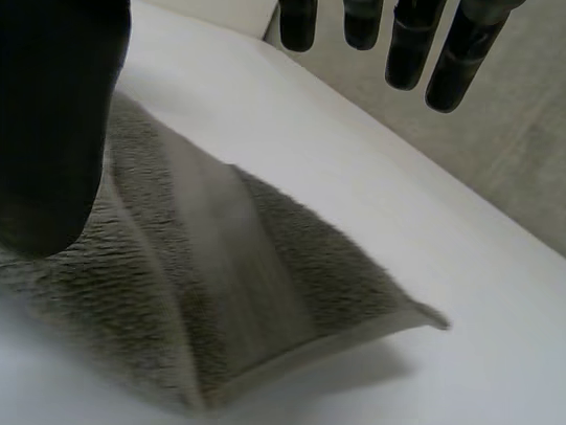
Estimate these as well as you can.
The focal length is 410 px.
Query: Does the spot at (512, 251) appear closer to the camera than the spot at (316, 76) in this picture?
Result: Yes.
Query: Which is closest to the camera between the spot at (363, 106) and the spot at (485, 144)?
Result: The spot at (485, 144).
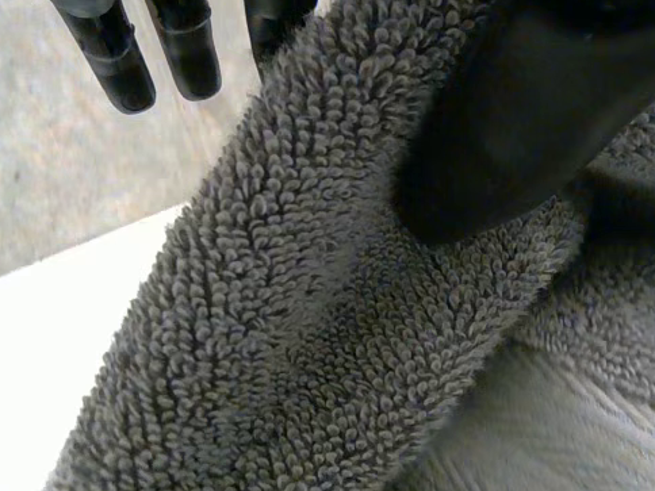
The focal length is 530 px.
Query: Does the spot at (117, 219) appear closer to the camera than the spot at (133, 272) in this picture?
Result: No.
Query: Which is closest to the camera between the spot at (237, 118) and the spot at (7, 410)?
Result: The spot at (7, 410).
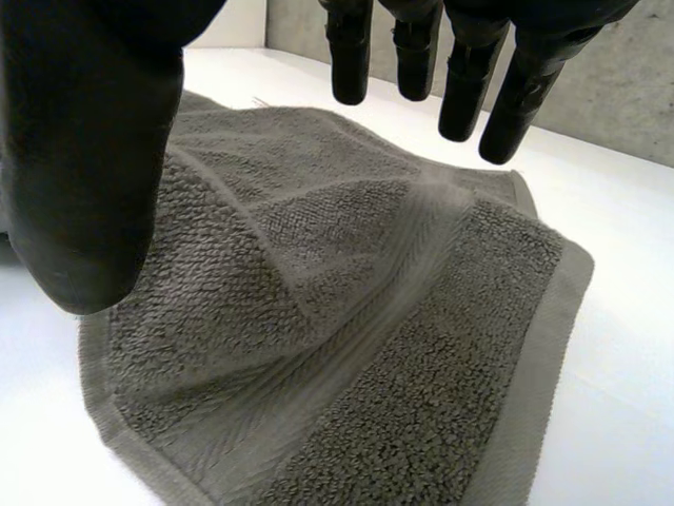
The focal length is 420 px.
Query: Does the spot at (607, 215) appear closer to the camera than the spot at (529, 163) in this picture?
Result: Yes.
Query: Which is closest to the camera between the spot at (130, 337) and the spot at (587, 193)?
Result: The spot at (130, 337).
